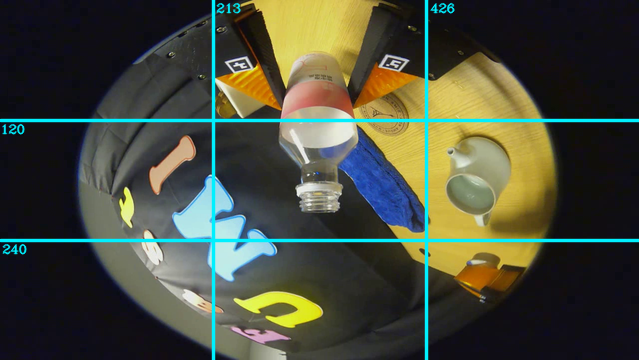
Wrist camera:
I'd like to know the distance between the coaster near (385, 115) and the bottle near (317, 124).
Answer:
Roughly 16.1 centimetres.
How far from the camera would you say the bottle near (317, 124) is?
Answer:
Roughly 9.7 centimetres.
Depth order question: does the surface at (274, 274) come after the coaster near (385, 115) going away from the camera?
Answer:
Yep.
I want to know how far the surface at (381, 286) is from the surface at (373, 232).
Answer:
Roughly 32.0 centimetres.
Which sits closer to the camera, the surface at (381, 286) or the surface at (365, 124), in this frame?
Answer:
The surface at (365, 124).
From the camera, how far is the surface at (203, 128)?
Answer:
Roughly 45.0 centimetres.
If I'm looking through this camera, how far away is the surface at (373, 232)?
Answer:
Roughly 54.6 centimetres.
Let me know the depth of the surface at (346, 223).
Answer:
Roughly 52.4 centimetres.
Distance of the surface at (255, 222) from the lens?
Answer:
Roughly 46.1 centimetres.
